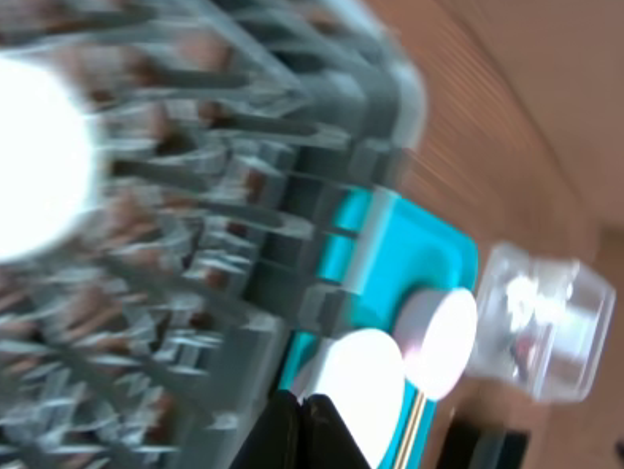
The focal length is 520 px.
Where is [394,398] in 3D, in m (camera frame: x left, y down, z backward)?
(-0.086, 0.171, -0.544)

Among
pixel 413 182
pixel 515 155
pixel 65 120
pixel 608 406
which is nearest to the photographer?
pixel 65 120

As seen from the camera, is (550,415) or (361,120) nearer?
(361,120)

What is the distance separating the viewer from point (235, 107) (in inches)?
12.88

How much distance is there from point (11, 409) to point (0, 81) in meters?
0.20

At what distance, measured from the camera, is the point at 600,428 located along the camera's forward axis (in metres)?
1.12

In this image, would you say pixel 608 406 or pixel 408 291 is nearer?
pixel 408 291

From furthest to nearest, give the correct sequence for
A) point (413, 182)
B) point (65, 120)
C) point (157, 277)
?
point (413, 182) → point (157, 277) → point (65, 120)

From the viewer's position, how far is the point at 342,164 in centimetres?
33.5

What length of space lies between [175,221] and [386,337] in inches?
10.54

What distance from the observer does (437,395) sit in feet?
1.85

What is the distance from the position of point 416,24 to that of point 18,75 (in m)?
0.42

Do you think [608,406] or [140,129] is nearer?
[140,129]

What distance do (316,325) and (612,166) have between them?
70.7 centimetres

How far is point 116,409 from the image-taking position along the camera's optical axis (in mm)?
302

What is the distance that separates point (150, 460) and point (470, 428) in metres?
0.55

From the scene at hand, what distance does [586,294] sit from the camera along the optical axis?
920mm

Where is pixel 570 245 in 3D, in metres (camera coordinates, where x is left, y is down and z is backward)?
(-0.509, 0.022, -1.022)

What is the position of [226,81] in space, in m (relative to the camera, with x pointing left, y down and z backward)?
(0.052, -0.093, -0.313)

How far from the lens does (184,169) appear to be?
310 millimetres

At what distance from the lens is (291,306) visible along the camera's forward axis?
1.078 feet

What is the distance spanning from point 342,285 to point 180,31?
174 mm

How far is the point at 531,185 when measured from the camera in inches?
31.06
